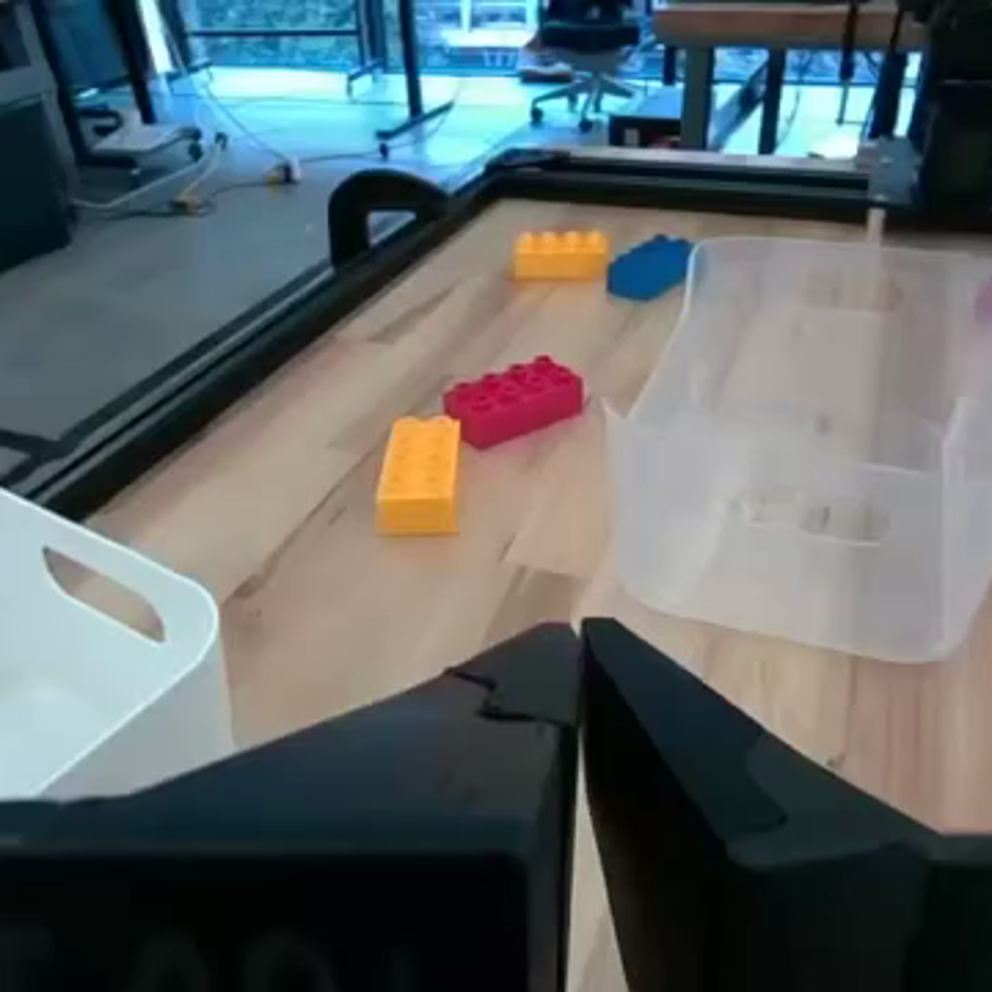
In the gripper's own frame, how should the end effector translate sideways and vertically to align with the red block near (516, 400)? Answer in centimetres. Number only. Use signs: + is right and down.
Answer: [0.1, 4.7]
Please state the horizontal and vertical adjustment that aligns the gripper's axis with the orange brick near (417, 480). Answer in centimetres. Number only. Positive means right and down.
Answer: [-4.3, 6.4]
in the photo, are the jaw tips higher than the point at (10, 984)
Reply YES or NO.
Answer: YES
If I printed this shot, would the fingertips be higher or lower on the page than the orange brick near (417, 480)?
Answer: lower
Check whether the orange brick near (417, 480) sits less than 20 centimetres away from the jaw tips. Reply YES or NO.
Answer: NO
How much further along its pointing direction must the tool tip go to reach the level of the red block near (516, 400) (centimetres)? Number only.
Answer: 33.4
